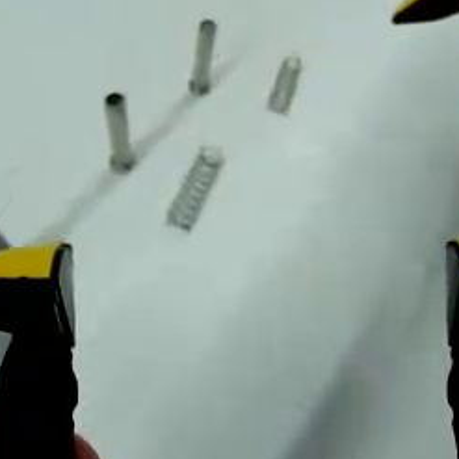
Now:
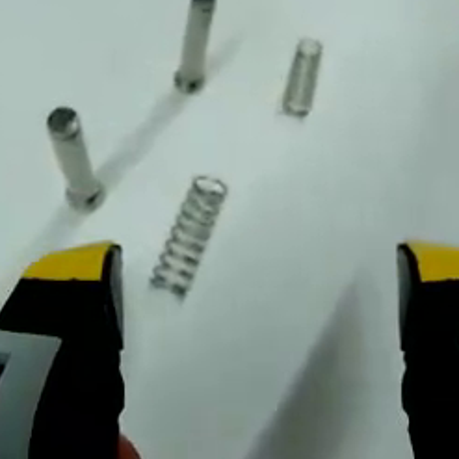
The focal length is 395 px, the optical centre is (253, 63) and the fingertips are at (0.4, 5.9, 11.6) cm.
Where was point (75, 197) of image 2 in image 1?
[115, 163]
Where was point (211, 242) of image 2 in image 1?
[209, 196]
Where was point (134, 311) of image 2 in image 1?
[148, 244]
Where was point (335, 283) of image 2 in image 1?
[302, 231]
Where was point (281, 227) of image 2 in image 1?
[262, 188]
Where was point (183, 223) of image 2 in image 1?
[189, 182]
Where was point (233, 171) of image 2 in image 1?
[229, 148]
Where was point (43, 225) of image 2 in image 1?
[88, 184]
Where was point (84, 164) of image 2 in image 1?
[125, 137]
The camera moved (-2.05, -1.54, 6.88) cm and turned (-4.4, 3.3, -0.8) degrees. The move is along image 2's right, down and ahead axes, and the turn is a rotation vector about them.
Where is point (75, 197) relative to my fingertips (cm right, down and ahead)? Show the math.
In image 1: (115, 163)
Lens distortion: too large to triangulate
Depth ≈ 14.4 cm
Right of the camera ≈ -7.3 cm
Down from the camera ≈ 5.5 cm
From the fingertips = (right, down, depth) - fingertips = (-7.3, 5.5, 14.4) - (0.4, 5.9, 11.6) = (-7.7, -0.4, 2.8) cm
If I closed now, would that point be between the fingertips? no
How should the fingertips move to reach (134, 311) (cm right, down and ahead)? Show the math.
In image 1: (148, 244)
Lens distortion: too large to triangulate
Depth ≈ 12.5 cm
Right of the camera ≈ -4.6 cm
Down from the camera ≈ 9.5 cm
From the fingertips = (right, down, depth) - fingertips = (-4.6, 9.5, 12.5) - (0.4, 5.9, 11.6) = (-5.0, 3.6, 0.9) cm
If I closed now, would that point be between the fingertips? no
